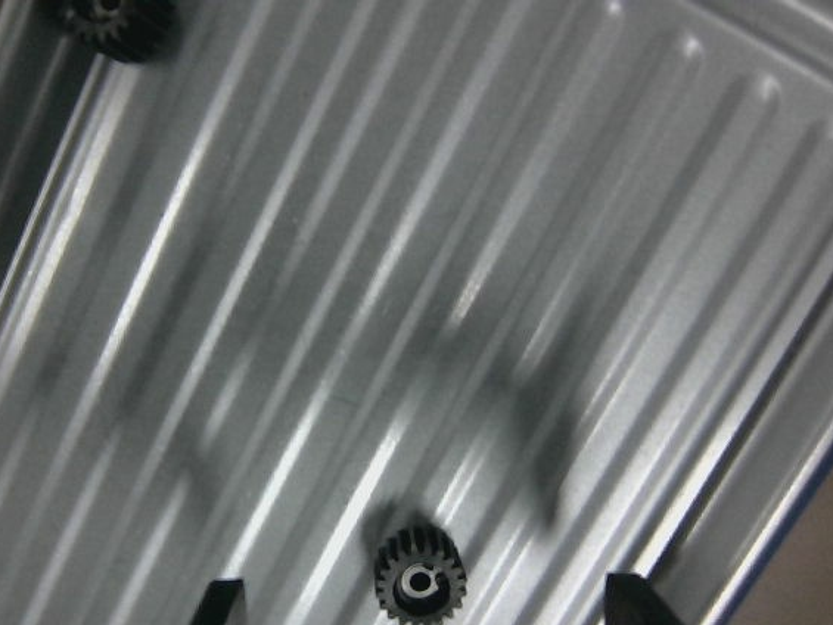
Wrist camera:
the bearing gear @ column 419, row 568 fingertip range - 0.3 inches.
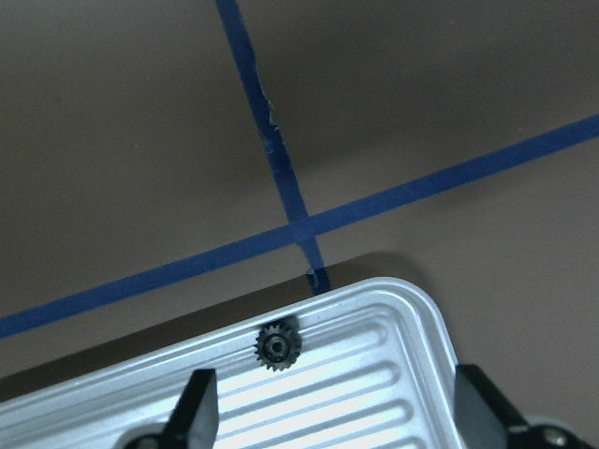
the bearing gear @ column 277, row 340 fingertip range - 2.0 inches.
